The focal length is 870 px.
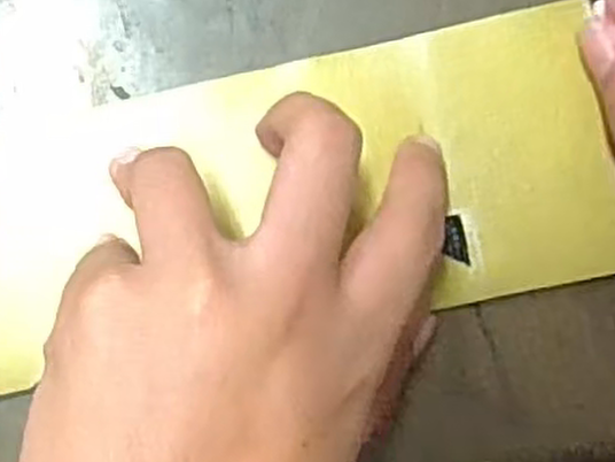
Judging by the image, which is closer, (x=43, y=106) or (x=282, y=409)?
(x=282, y=409)

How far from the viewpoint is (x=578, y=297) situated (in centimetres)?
26.4

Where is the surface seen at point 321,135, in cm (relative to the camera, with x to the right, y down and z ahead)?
(0.3, -2.2, 20.1)

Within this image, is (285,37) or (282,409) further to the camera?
(285,37)

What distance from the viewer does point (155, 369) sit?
0.555 ft

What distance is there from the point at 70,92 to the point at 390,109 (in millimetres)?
93

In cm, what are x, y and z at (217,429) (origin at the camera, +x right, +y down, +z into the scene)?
(-1.8, 3.8, 17.1)

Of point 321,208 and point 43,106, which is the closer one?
point 321,208

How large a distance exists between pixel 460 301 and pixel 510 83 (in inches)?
2.46

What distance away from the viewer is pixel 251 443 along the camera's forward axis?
0.174 metres

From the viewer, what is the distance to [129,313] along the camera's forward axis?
0.561 feet

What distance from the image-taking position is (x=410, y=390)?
0.855ft

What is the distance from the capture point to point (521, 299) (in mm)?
263

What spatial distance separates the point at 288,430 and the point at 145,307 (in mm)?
37

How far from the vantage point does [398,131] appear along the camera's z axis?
259 mm

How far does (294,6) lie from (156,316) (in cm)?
12.3

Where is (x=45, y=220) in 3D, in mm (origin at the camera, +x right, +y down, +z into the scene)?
(-75, -2, 244)

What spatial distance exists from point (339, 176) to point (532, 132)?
3.30 inches

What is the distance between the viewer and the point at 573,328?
0.869 ft

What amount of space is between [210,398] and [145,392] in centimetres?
1.3

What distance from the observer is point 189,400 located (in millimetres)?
170
